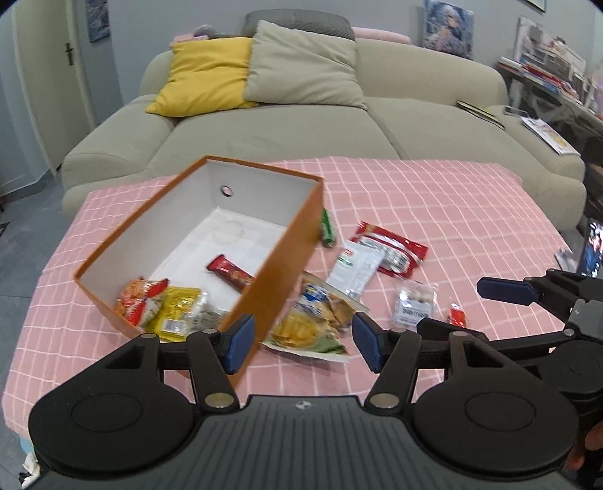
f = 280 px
Prompt: Can you tell if the red packet seen at x=392, y=249 is closer to the camera than the yellow packet seen at x=179, y=313?
Options: Yes | No
Response: No

Prompt: Tell me if the beige sofa seen at x=302, y=128 is beyond 0.34 metres from the camera.
Options: No | Yes
Response: Yes

Prompt: How far is the white packet seen at x=356, y=270 from me, looking through this camera?
Options: 0.393 metres | 3.938 metres | 0.848 metres | 1.827 metres
Response: 0.393 metres

Prompt: Which is nearer in depth, the red-orange packet seen at x=140, y=302 or the point at x=440, y=34?
Options: the point at x=440, y=34 | the red-orange packet seen at x=140, y=302
Response: the red-orange packet seen at x=140, y=302

Prompt: the depth at the yellow-green chip bag seen at x=309, y=324?
Options: 0.203 metres | 0.138 metres | 0.300 metres
Response: 0.300 metres

